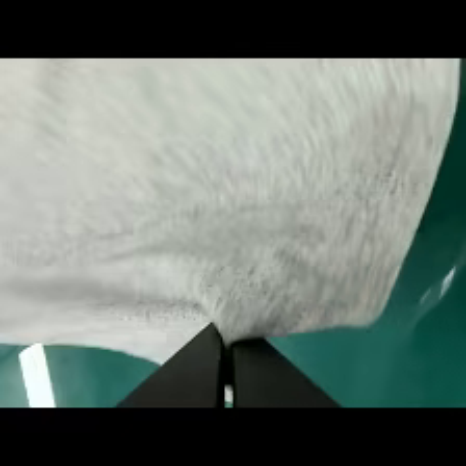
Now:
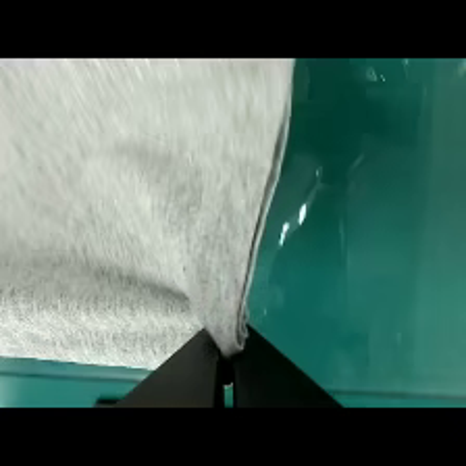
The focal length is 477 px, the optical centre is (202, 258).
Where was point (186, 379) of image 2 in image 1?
on the gripper
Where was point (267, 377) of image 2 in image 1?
on the gripper
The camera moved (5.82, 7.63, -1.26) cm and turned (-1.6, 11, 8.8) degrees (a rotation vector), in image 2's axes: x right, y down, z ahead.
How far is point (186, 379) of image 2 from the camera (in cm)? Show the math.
Match in image 1: it moves with the camera, so can't triangulate
Estimated depth: about 11.7 cm
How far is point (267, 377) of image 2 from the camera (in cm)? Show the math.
Match in image 1: it moves with the camera, so can't triangulate
Estimated depth: about 12.0 cm
